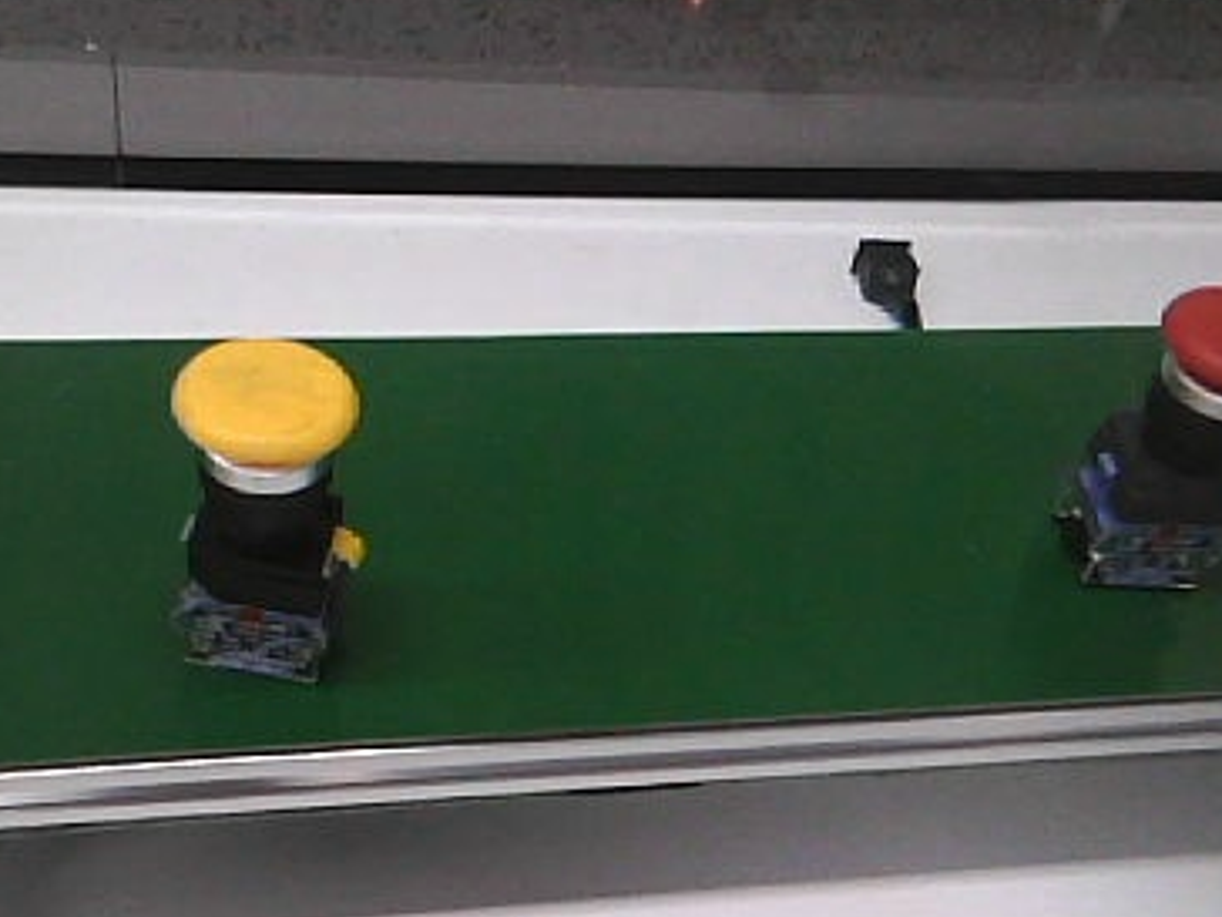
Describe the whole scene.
Two mushroom-shaped push buttons with black bodies stand on a green surface that looks like a conveyor belt, a yellow one on the left and a red one cut off by the right edge. A white rail with a small black fitting runs behind the belt, and a silvery metal edge runs along the front. Grey surfaces are visible beyond the rail and below the front edge.
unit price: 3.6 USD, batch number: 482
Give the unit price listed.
3.6 USD
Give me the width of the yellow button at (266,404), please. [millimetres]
Approx. 38 millimeters
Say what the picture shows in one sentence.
The picture shows a yellow-topped and a red-topped push button standing on a green belt between a white rail and a metallic edge.
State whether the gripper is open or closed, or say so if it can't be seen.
No gripper is visible.
